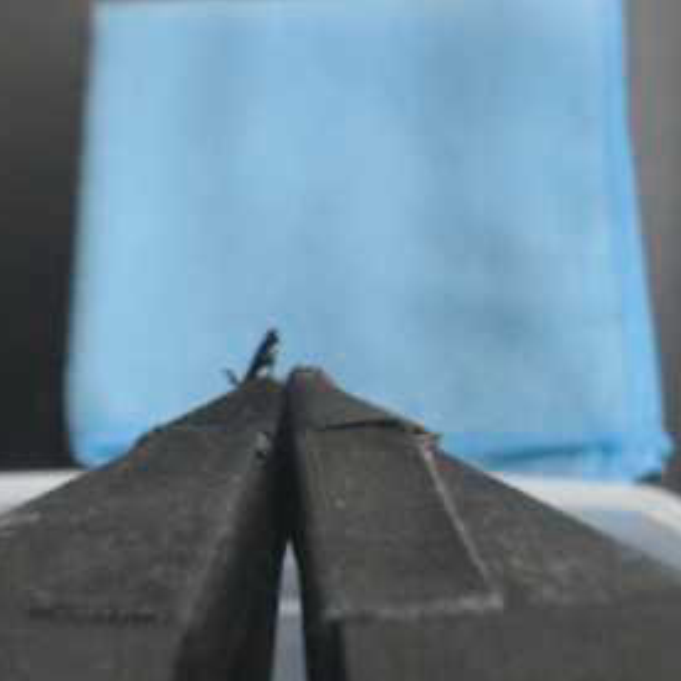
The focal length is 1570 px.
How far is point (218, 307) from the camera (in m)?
0.42
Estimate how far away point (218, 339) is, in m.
0.42
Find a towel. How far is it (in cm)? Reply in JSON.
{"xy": [359, 218], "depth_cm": 43.2}
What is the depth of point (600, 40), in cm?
45.3
